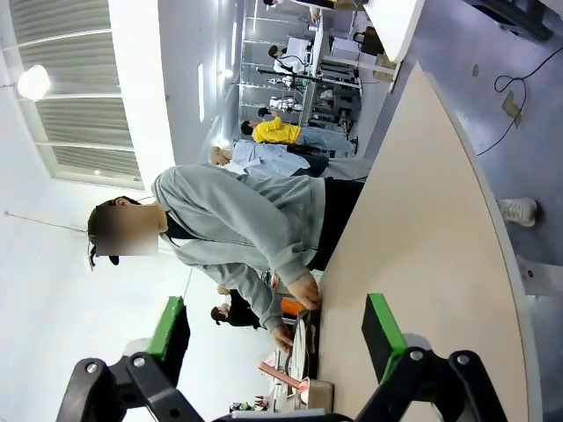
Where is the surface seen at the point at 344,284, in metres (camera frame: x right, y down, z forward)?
(0.140, 0.153, 0.702)

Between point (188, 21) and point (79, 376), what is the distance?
3.621m

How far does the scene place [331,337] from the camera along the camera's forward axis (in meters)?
0.715

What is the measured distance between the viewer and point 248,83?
15.463 ft

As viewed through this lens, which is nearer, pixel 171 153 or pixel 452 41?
pixel 452 41

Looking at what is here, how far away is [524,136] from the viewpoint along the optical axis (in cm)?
105.2

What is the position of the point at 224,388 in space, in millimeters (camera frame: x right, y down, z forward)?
(-891, 2656, 4397)

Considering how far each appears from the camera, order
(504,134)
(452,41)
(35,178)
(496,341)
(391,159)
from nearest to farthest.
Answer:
(496,341) < (391,159) < (504,134) < (452,41) < (35,178)

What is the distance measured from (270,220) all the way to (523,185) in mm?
1059

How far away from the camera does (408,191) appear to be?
0.428 meters

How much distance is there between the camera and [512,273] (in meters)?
0.200

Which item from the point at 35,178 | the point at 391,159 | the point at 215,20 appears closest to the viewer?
the point at 391,159

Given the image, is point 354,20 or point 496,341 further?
point 354,20

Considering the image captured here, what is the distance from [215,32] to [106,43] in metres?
1.401

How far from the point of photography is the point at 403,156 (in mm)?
465

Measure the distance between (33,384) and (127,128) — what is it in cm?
360.5

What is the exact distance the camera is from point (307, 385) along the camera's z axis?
622 mm

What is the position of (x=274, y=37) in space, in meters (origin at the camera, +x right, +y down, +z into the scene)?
(-0.108, -2.609, 4.139)

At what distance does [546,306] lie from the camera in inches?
32.29

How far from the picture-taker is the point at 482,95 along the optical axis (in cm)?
137.0

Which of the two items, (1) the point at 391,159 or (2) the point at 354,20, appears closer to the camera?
(1) the point at 391,159

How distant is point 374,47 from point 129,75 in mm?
2486

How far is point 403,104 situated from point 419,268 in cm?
28.4
